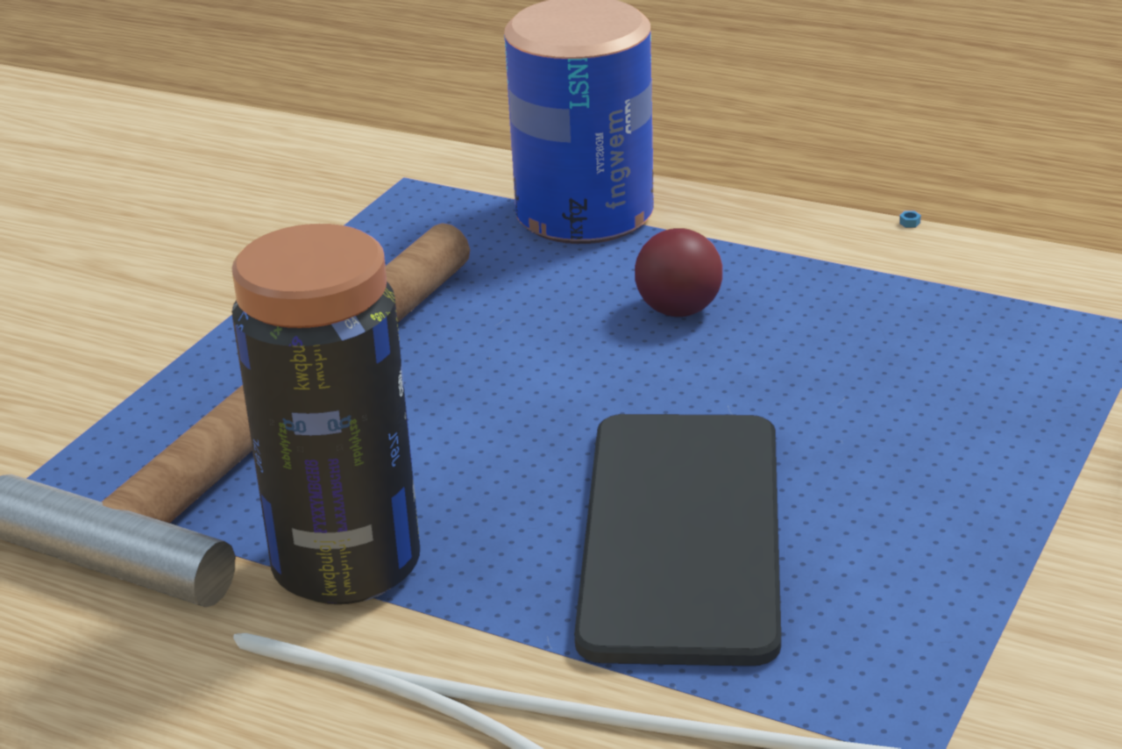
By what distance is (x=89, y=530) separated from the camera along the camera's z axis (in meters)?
0.767

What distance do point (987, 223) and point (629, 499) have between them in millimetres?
1908

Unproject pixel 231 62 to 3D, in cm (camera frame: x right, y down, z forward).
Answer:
(-54.6, -51.7, 319.2)

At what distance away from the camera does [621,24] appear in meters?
0.966

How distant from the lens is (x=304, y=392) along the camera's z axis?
69.8 centimetres

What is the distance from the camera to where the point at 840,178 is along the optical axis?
8.980 feet

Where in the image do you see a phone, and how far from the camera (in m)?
(681, 543), 0.769 m

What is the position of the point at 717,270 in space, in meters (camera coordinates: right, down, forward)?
(0.075, -0.049, 0.917)

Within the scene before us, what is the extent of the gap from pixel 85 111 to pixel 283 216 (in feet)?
0.671

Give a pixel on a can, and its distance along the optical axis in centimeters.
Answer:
(580,119), 96.1 centimeters

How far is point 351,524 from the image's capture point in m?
0.731

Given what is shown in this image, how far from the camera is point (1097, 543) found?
2.532ft

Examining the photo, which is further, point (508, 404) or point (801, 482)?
point (508, 404)

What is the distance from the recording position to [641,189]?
3.276ft

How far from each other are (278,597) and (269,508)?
44 millimetres

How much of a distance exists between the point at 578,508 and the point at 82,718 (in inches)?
8.62

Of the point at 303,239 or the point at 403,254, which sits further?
the point at 403,254

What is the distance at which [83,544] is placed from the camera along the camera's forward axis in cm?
76.7
